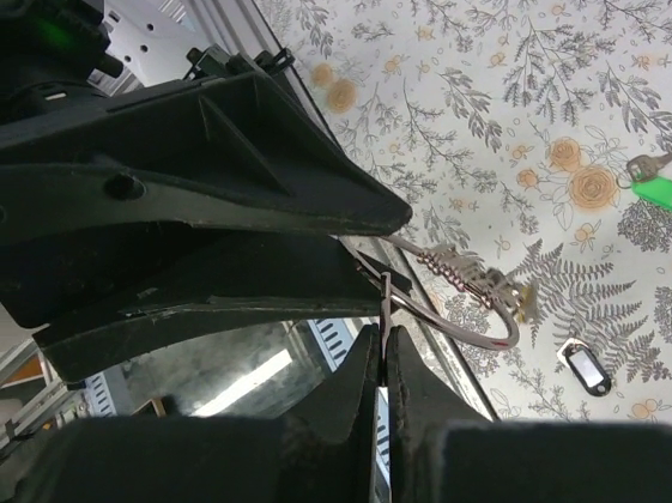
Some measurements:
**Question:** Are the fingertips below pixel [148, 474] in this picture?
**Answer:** No.

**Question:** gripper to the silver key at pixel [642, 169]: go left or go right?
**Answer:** right

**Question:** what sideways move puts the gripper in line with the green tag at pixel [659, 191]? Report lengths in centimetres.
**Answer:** Looks like 22.7 cm right.

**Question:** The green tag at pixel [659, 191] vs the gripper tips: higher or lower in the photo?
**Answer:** In the photo, the green tag at pixel [659, 191] appears higher than the gripper tips.

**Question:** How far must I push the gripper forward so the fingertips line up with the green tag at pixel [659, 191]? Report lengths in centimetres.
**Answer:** 22.0 cm from the fingertips.

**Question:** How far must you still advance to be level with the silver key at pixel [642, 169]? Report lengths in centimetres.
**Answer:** The silver key at pixel [642, 169] is 24.0 cm ahead.

